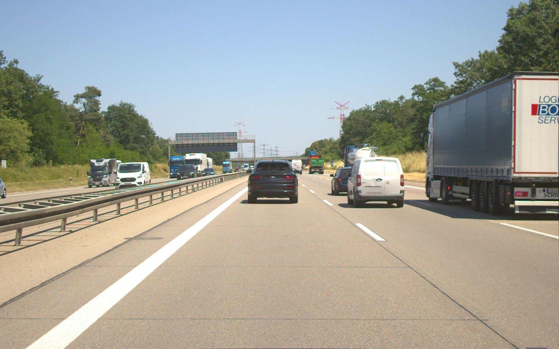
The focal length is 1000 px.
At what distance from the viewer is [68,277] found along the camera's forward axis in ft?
44.3

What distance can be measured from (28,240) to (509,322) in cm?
1122

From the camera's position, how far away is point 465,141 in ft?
117

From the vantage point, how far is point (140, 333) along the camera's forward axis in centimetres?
898

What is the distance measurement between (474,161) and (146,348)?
2694 centimetres

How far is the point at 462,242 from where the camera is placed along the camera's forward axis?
19969mm

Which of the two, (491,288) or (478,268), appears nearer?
(491,288)

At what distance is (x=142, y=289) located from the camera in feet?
40.0

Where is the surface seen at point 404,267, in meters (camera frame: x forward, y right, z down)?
(15.11, 1.92, 1.45)

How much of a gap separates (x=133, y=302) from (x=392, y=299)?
2.94 m

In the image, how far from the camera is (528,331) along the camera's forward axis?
30.5 ft

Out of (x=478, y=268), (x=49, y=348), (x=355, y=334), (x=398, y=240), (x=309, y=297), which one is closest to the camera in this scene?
(x=49, y=348)

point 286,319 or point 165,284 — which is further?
point 165,284

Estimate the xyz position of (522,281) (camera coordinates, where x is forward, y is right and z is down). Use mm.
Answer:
(13228, 3246, 1465)

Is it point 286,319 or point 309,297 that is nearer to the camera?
point 286,319

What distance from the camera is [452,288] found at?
1260 centimetres

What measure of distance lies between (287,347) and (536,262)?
853cm

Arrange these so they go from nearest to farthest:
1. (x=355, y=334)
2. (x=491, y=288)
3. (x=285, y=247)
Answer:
1. (x=355, y=334)
2. (x=491, y=288)
3. (x=285, y=247)

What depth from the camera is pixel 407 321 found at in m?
9.85

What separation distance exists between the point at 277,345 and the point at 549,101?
63.7ft

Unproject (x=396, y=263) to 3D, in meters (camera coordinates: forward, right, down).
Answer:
(15.64, 1.86, 1.45)

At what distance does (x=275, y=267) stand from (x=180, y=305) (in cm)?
417

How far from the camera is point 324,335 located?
8941 mm
